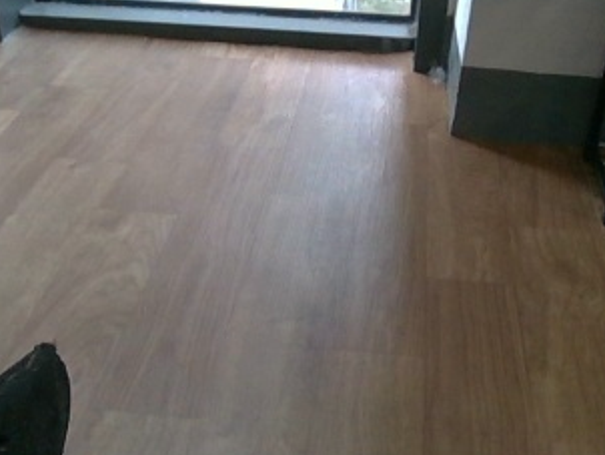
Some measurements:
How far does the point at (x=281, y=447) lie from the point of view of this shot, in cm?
73.1 cm.
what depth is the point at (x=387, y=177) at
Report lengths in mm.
1131 mm.
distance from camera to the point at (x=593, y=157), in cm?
114.5 cm.
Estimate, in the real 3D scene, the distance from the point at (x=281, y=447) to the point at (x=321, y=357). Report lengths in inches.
4.7 in.
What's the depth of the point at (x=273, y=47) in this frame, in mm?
1565 mm.
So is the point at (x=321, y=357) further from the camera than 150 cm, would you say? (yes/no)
No.
